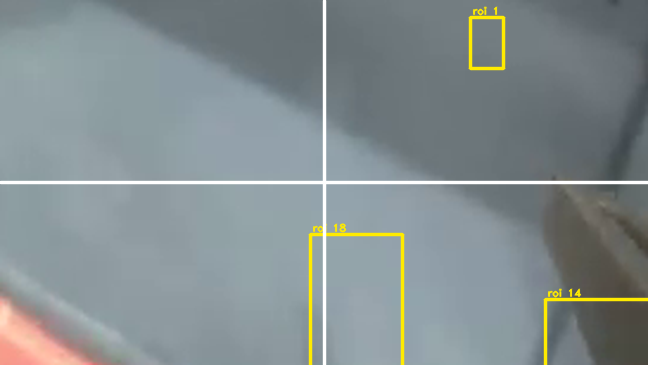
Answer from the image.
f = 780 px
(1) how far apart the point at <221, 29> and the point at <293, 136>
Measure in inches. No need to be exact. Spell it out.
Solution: Three inches
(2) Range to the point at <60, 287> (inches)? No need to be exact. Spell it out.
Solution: Ten inches
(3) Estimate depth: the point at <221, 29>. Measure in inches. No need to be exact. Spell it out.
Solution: Fourteen inches
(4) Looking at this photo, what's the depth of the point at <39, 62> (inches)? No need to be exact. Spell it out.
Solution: Twelve inches
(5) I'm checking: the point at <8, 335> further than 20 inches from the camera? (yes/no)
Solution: No
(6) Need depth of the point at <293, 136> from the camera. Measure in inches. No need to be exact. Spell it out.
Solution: Thirteen inches
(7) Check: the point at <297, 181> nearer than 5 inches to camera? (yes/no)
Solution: No
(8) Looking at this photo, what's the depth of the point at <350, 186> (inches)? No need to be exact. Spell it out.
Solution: Twelve inches
